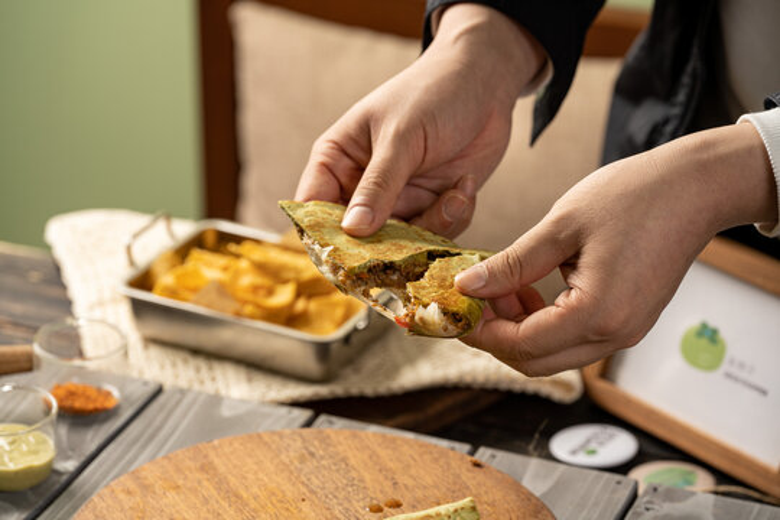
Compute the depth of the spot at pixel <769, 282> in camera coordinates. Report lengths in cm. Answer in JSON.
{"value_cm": 95.3}
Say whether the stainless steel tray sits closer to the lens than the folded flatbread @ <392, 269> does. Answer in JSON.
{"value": false}
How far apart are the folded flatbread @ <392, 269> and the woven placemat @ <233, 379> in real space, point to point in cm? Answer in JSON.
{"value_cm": 27.3}
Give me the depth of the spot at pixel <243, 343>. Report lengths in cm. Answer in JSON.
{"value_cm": 106.6}
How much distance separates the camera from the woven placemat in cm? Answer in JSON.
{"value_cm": 107.0}
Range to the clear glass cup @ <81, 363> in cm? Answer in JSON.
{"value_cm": 97.4}
